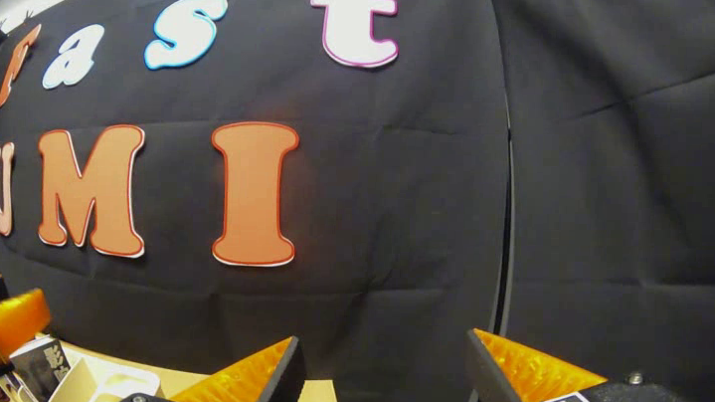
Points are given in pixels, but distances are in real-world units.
Measure the straight-line distance from pixel (301, 175) to pixel (290, 165).
3 cm

Measure the straight-line distance from pixel (284, 191) to pixel (143, 12).
(a) 26 cm
(b) 60 cm
(c) 18 cm
(d) 40 cm
b

Measure the straight-line distance from pixel (198, 81) to pixel (338, 28).
(a) 30 cm
(b) 15 cm
(c) 7 cm
a

what depth is pixel (198, 81) at
(a) 75 cm
(b) 52 cm
(c) 37 cm
(d) 107 cm
b

At what distance from the camera does pixel (284, 191) appear?
(a) 56 cm
(b) 38 cm
a

